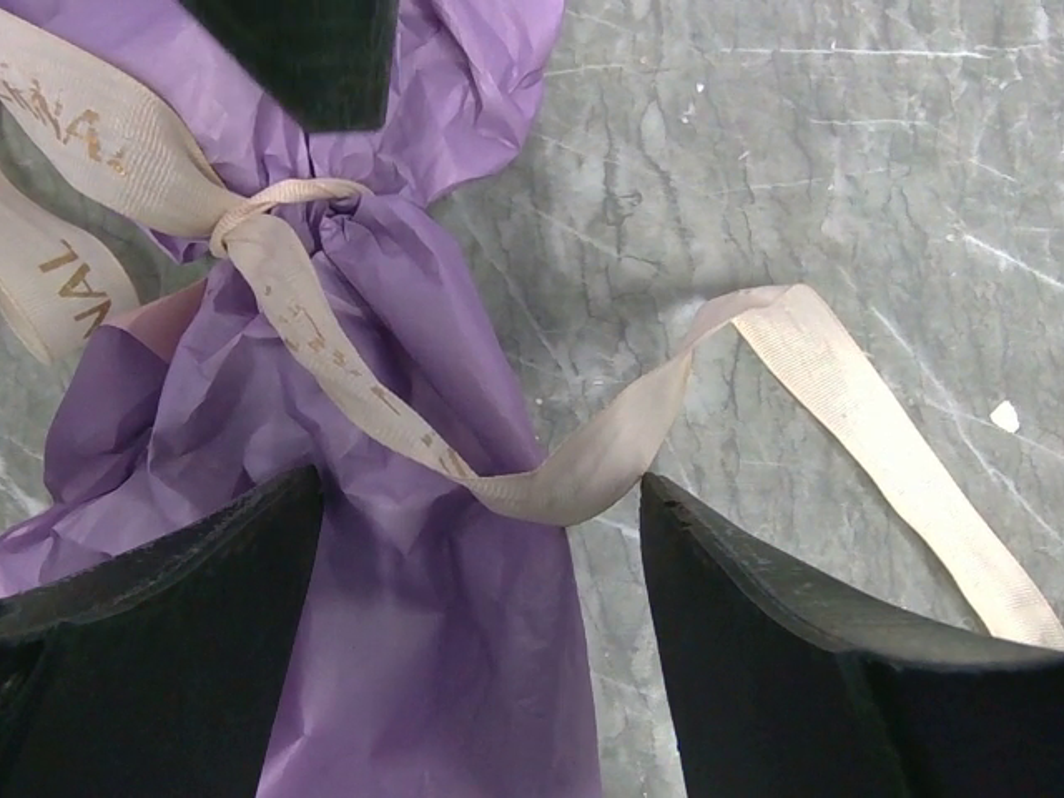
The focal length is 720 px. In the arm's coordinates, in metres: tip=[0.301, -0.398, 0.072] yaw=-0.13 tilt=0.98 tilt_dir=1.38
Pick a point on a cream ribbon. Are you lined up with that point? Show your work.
Cream ribbon: at (386, 416)
Going straight down, the gripper lands at: (477, 487)
Gap right in the picture ≈ -0.017 m
Gap up in the picture ≈ 0.013 m
Picture right, in the arm's axes = (cos(yaw), sin(yaw)) = (cos(-0.13), sin(-0.13)) = (0.992, -0.130)
Picture up, in the arm's axes = (-sin(yaw), cos(yaw)) = (0.130, 0.992)
Move = gap right × picture right + gap up × picture up = -0.017 × (0.992, -0.130) + 0.013 × (0.130, 0.992) = (-0.015, 0.015) m
Target = tip + move = (0.301, -0.398) + (-0.015, 0.015) = (0.286, -0.383) m
Length of the move = √((-0.015)² + 0.015²) = 0.021 m
Lined up (within 0.02 m)? 0.021 ≥ 0.02, so no
